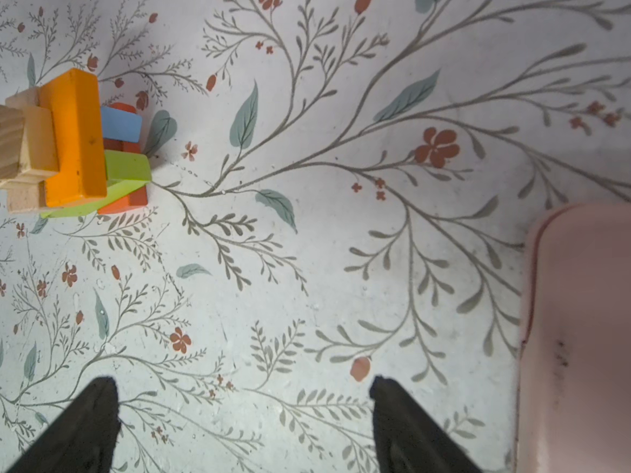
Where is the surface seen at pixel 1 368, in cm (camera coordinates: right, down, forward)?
(-26.3, 10.6, 27.3)

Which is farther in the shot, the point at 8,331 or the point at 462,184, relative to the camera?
the point at 8,331

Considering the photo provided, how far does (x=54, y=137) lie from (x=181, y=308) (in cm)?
10.9

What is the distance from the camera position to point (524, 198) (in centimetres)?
14.9

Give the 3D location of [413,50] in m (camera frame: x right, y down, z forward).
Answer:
(0.040, -0.073, 0.155)

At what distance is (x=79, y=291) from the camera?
0.23m

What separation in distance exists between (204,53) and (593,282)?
0.19 meters

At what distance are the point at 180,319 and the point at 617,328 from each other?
0.598 feet

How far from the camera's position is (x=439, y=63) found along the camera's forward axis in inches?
5.99

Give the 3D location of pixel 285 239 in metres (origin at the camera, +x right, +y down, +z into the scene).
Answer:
(-0.016, 0.001, 0.180)

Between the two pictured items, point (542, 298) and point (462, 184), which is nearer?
point (542, 298)

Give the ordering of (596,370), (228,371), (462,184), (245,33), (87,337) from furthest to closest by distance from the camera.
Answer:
(87,337) → (228,371) → (245,33) → (462,184) → (596,370)

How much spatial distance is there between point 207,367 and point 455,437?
11.9cm

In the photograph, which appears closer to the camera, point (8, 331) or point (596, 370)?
point (596, 370)

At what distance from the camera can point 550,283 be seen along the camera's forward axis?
0.12 meters

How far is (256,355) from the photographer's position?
0.628ft

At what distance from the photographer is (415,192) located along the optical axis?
0.16 metres

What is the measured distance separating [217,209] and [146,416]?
13.1 cm

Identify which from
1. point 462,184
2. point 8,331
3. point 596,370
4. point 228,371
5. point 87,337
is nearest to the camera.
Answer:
point 596,370

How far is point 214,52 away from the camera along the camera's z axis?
18.4 centimetres

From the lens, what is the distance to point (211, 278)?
19.7 centimetres

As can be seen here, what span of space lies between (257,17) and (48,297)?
0.24 m

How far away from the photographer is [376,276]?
0.553 ft
